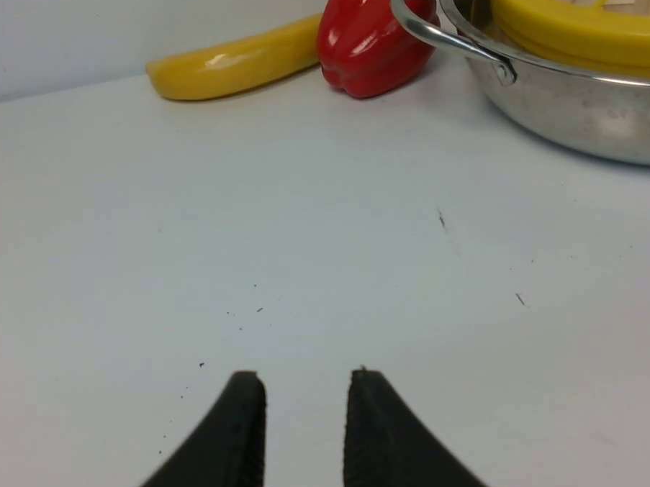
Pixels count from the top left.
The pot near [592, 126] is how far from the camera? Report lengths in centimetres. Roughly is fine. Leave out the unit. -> 34
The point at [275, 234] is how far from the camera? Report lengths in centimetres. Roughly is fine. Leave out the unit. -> 36
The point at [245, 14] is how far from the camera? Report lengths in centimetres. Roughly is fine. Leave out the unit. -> 52
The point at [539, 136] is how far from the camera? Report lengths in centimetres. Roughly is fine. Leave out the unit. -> 39
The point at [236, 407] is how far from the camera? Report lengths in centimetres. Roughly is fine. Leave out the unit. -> 10
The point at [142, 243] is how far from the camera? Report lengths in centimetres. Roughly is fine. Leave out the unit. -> 37
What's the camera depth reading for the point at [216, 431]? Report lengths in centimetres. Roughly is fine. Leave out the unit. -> 9
